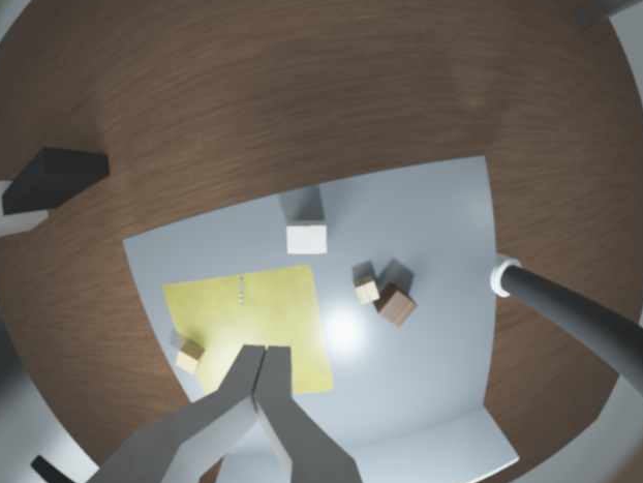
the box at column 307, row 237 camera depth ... 0.389 meters
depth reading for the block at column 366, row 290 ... 0.451 meters
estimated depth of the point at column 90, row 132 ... 1.057 meters
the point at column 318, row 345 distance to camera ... 0.511 meters
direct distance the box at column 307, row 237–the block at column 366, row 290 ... 0.153 meters
